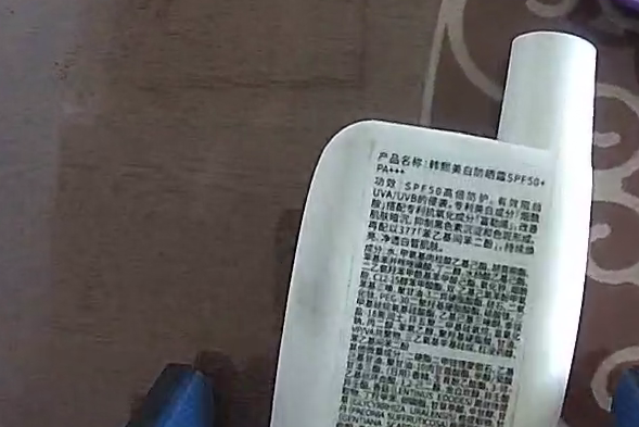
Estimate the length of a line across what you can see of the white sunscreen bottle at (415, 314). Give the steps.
Physical size ≈ 4.9 cm
Edge pixels: (289, 295), (575, 339)
Size in pixels = √((575 − 289)² + (339 − 295)²) = 289 px
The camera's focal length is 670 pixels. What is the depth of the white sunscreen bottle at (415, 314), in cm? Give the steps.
Depth = focal length × physical size / size in pixels = 670 × 4.9 / 289 = 11.4 cm
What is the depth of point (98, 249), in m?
0.125
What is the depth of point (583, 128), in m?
0.113
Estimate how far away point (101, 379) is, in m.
0.122
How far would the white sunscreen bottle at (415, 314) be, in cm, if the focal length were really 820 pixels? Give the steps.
Depth = focal length × physical size / size in pixels = 820 × 4.9 / 289 = 13.9 cm
